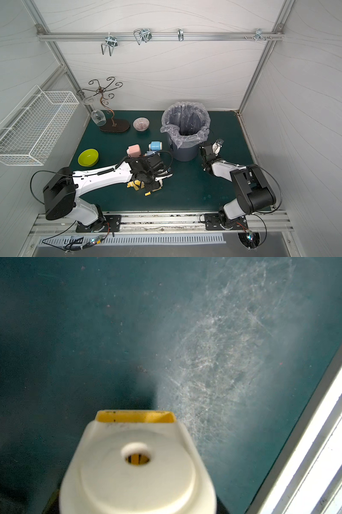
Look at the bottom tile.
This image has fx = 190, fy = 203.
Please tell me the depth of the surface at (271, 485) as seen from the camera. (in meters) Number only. 0.186
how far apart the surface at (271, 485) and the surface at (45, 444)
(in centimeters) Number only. 19.0
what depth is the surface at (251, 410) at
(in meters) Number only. 0.164
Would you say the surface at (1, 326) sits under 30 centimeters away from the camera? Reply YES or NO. YES
